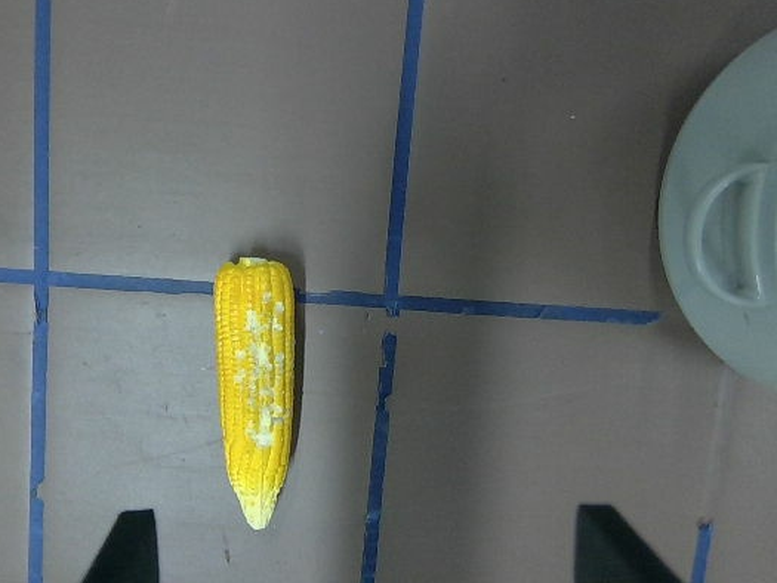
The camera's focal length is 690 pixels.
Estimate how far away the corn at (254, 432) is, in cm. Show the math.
Physical span: about 17.9 cm
Endpoints: (254, 258), (254, 527)
Apparent span = 527 - 258 = 269 px
Distance from the camera = focal length * physical span / apparent span = 690 * 17.9 / 269 = 45.9 cm
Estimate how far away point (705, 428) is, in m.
0.479
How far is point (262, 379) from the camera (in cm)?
42.6
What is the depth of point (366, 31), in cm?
44.0
